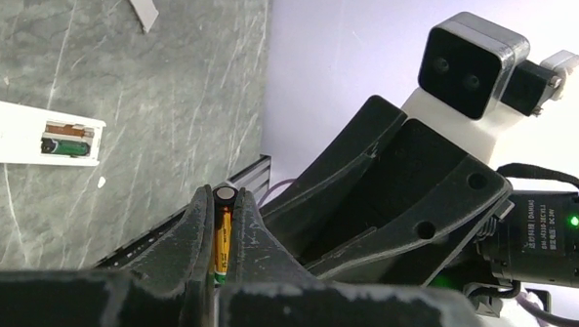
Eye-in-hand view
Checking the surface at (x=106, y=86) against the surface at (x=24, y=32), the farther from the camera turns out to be the surface at (x=106, y=86).
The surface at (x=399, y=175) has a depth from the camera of 225 mm.
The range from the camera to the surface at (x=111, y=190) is 361 mm.
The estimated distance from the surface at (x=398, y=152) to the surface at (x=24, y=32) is 237 mm.
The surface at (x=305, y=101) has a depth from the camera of 774 mm.
